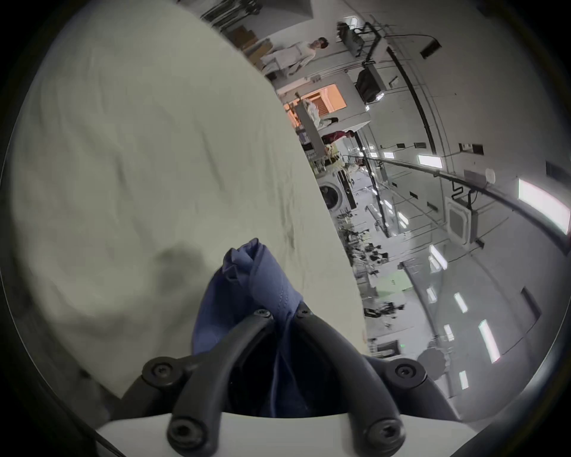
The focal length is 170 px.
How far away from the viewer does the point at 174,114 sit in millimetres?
136

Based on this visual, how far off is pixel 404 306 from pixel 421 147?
6.745 metres

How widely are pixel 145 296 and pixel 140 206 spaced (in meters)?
0.068

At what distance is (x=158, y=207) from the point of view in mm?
112

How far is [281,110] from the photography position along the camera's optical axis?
0.836 m

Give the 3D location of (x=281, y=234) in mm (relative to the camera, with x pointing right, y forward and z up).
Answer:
(-8, 328, -12)

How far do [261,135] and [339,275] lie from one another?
0.679 meters

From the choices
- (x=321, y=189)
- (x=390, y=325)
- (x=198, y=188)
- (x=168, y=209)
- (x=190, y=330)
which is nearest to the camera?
(x=190, y=330)

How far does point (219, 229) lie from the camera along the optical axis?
0.175 meters

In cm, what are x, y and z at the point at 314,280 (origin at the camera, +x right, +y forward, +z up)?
(7.3, 42.1, -13.5)

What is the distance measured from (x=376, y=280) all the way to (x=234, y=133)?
262.00 inches

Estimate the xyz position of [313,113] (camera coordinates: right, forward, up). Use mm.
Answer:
(357, 1859, 1515)

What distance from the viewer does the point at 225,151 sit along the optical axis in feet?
0.736

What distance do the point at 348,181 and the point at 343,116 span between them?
5.348 meters

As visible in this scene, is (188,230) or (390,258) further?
(390,258)

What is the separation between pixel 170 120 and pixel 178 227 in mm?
122

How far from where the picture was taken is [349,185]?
7.079 ft

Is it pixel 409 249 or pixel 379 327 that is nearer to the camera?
pixel 379 327

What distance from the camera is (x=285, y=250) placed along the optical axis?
12.70 inches

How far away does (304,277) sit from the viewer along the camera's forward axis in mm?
372

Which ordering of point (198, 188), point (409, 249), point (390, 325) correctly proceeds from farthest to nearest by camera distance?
point (409, 249) → point (390, 325) → point (198, 188)

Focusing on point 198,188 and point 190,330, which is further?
point 198,188

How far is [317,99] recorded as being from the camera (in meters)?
5.588
